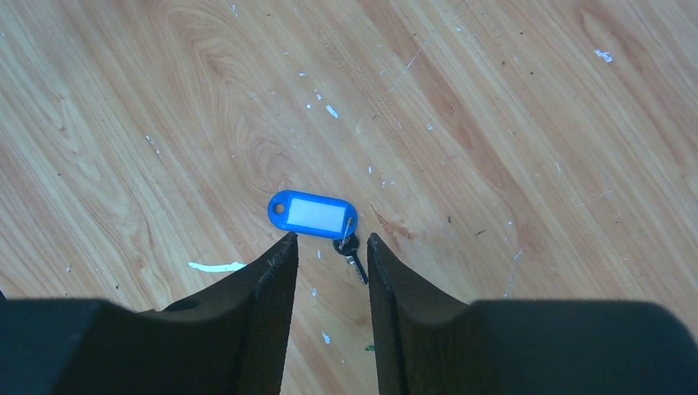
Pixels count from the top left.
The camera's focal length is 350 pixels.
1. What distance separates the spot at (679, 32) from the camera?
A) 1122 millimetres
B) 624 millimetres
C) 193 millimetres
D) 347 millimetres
C
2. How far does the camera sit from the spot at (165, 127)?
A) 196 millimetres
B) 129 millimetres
A
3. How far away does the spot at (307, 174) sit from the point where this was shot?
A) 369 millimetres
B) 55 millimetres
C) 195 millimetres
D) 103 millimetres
C
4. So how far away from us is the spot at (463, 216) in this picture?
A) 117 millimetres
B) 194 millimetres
B
